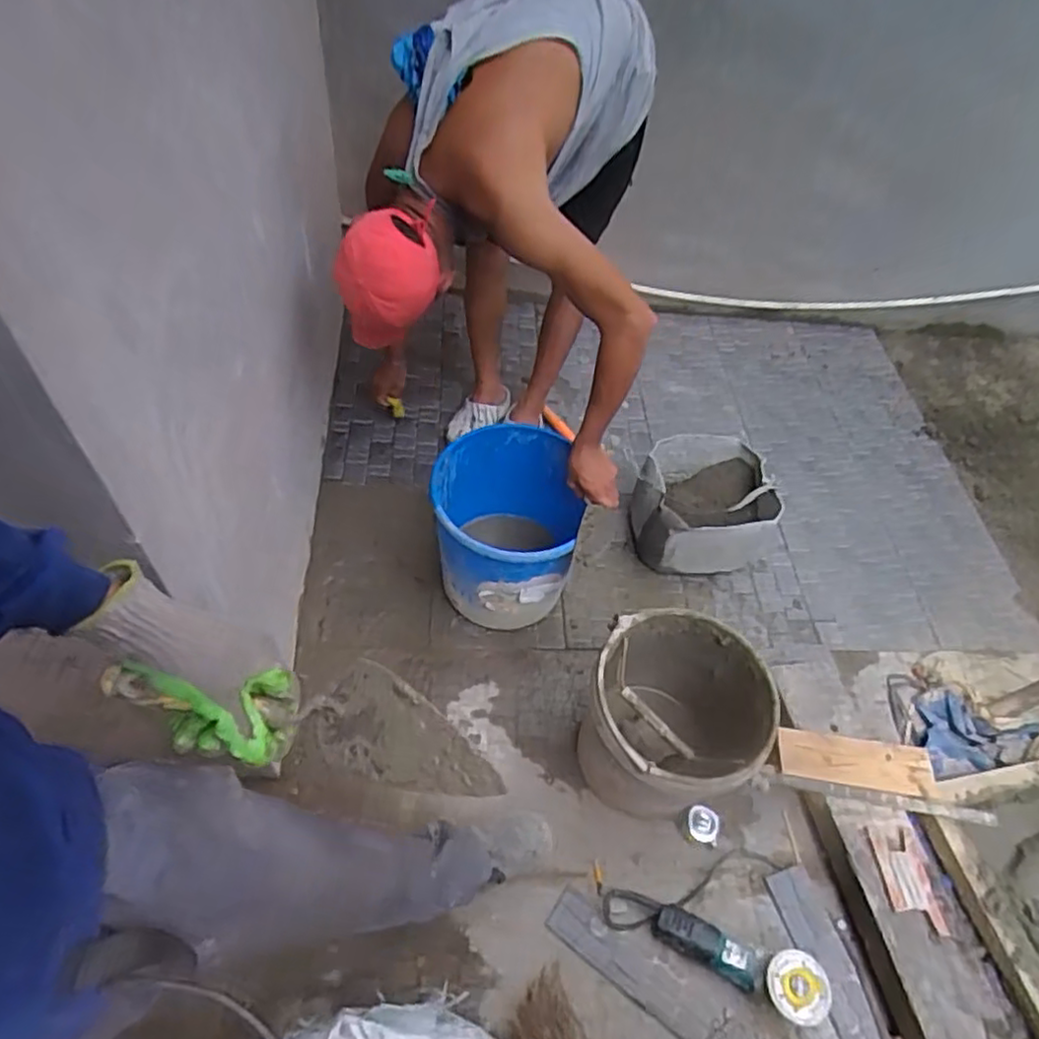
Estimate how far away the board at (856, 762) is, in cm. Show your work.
Endpoints: (777, 750), (933, 775)
Physical size ~ 29.6 cm
Size in the image = sqrt((933 - 777)**2 + (775 - 750)**2) = 158 px
Focal length ~ 680 px
Depth = focal length * physical size / size in the image = 680 * 29.6 / 158 = 127.4 cm
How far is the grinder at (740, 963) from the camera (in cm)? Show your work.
Endpoints: (661, 907), (830, 1012)
Physical size ~ 33.0 cm
Size in the image = sqrt((830 - 661)**2 + (1012 - 907)**2) = 199 px
Depth = focal length * physical size / size in the image = 680 * 33.0 / 199 = 112.8 cm
